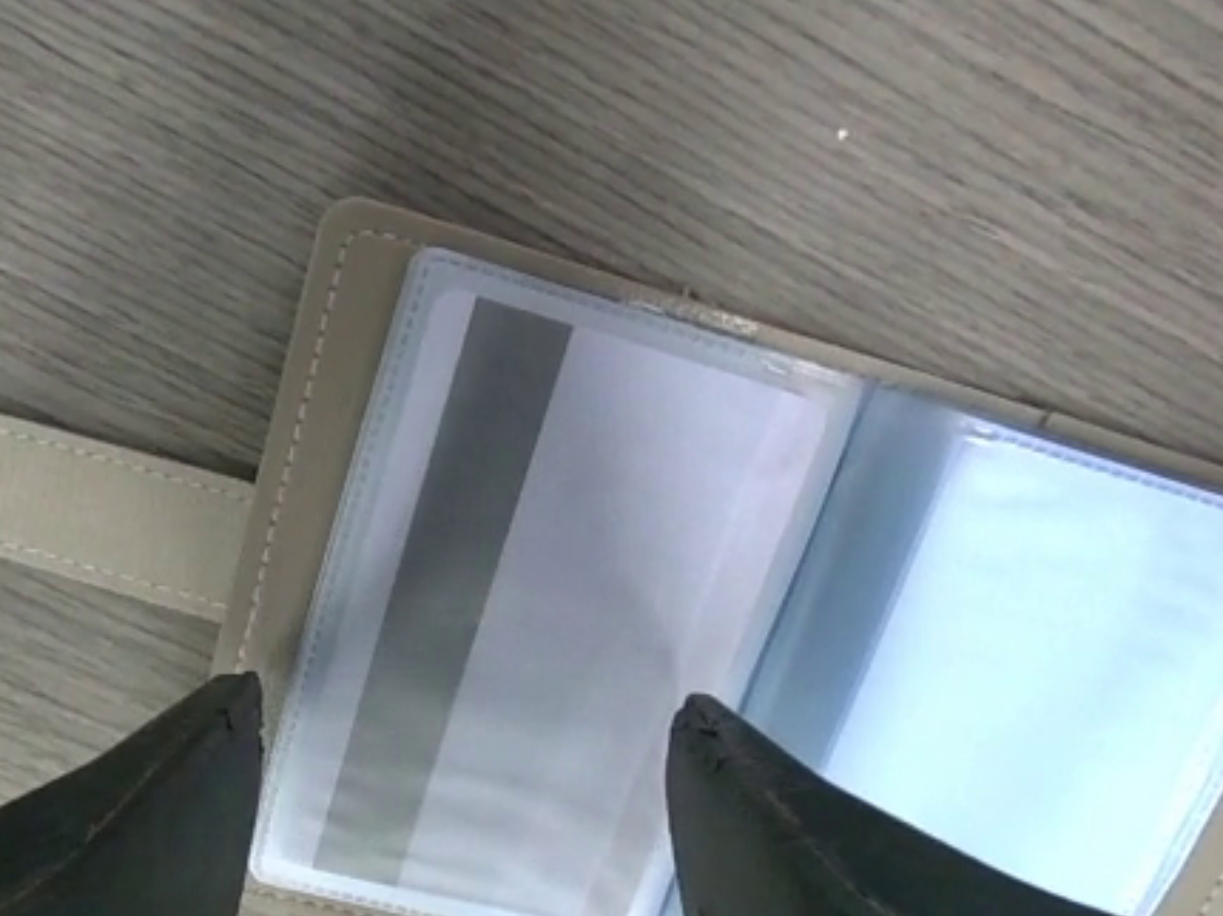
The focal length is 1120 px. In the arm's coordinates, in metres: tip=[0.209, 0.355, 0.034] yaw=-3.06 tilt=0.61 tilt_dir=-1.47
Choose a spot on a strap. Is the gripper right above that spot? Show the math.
Strap: pixel (49, 499)
Going straight down, the gripper lands at: (462, 676)
Offset right in the picture ≈ -0.059 m
Offset up in the picture ≈ 0.026 m
Picture right, in the arm's axes = (cos(yaw), sin(yaw)) = (cos(-3.06), sin(-3.06)) = (-0.997, -0.082)
Picture up, in the arm's axes = (-sin(yaw), cos(yaw)) = (0.082, -0.997)
Move = offset right · picture right + offset up · picture up = -0.059 · (-0.997, -0.082) + 0.026 · (0.082, -0.997) = (0.061, -0.021) m
Goal = tip + move = (0.209, 0.355) + (0.061, -0.021) = (0.270, 0.334) m
Length of the move = √(0.061² + (-0.021)²) = 0.065 m
Lined up (within 0.02 m)? 0.065 ≥ 0.02, so no
